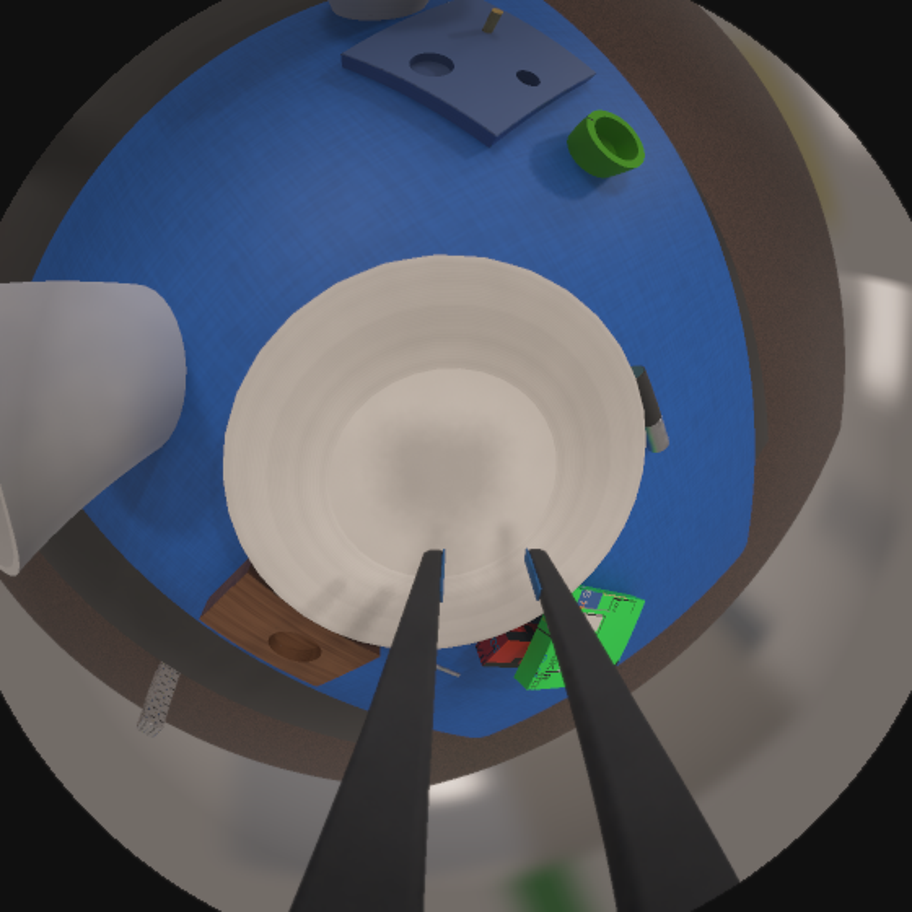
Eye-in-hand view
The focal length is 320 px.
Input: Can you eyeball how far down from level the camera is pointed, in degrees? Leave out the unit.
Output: 64
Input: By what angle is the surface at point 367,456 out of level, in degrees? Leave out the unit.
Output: 0
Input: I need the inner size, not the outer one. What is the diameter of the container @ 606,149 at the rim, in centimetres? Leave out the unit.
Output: 2.5
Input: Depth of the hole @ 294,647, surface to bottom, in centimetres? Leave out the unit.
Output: 1.0
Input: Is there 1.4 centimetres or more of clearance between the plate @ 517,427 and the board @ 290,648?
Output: no
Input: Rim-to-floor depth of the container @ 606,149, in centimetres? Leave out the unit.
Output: 1.5
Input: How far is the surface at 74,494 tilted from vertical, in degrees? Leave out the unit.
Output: 0
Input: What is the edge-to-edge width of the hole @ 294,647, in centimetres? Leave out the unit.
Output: 3.3
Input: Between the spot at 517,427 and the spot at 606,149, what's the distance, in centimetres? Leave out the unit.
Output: 13.8
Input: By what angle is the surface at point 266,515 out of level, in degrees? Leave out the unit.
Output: 30
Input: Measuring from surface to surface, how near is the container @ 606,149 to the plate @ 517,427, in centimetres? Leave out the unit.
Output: 7.4
